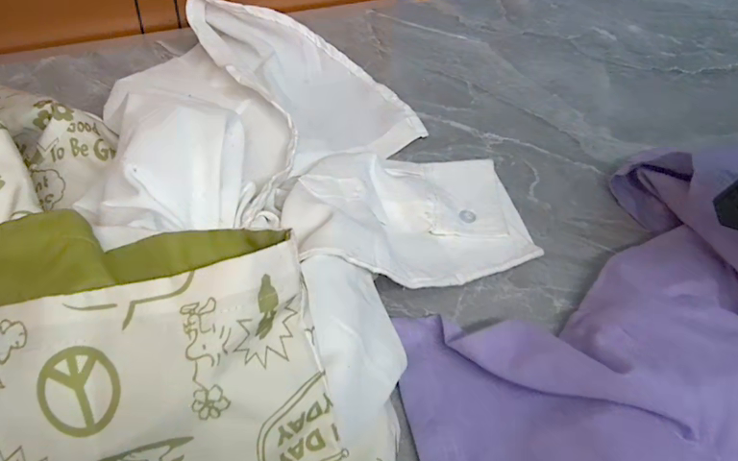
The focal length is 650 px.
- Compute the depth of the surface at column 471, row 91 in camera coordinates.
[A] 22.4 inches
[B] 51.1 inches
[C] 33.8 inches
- A
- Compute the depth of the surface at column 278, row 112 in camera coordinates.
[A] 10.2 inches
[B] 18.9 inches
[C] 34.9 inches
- B
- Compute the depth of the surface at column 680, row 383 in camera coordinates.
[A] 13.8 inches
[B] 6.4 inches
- A
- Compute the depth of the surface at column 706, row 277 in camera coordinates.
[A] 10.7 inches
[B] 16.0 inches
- B
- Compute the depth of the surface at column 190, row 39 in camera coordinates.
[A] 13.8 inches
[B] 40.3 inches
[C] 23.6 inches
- C
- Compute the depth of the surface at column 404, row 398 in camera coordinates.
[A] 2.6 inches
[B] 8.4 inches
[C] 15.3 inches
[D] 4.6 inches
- C
